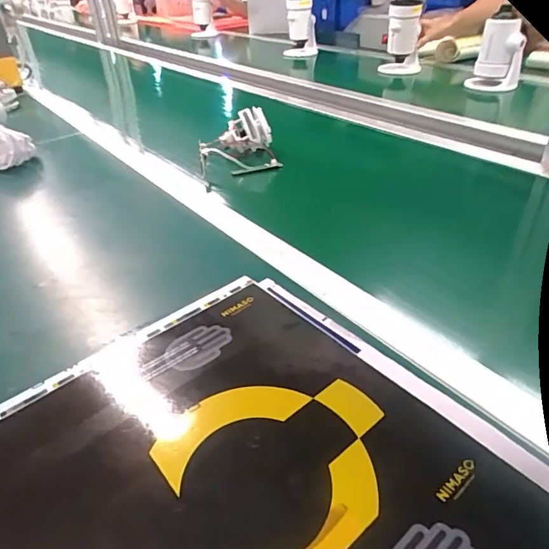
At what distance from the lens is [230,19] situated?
2071mm

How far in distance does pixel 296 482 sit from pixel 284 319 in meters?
0.145

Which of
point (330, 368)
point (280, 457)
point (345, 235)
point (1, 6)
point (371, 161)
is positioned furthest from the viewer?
point (1, 6)

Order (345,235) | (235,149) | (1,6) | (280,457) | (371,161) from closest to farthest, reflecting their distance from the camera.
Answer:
(280,457) → (235,149) → (371,161) → (345,235) → (1,6)

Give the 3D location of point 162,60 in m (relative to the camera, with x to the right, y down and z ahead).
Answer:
(-0.390, -0.748, 1.523)

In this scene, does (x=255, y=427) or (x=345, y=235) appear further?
(x=345, y=235)

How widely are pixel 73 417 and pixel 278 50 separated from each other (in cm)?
165.0

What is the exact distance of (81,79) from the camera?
195.4 cm

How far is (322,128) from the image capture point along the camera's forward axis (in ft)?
2.874

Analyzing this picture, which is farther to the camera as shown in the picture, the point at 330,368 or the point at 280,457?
the point at 330,368

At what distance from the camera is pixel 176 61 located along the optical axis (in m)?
1.431

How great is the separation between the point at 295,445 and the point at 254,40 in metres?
1.821

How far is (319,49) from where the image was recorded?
1335 millimetres

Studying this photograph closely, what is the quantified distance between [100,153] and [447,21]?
0.821 meters

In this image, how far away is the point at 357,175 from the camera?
850 mm

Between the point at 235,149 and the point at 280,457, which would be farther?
the point at 235,149

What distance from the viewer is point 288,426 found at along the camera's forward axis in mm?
306

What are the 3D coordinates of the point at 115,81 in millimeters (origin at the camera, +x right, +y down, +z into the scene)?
(-732, -887, 2002)

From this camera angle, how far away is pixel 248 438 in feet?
0.981

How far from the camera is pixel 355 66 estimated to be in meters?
1.297

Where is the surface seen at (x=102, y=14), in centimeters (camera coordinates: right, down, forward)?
(-92.5, -140.1, 234.3)

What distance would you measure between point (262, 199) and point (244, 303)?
1.954ft

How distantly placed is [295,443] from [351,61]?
1268mm
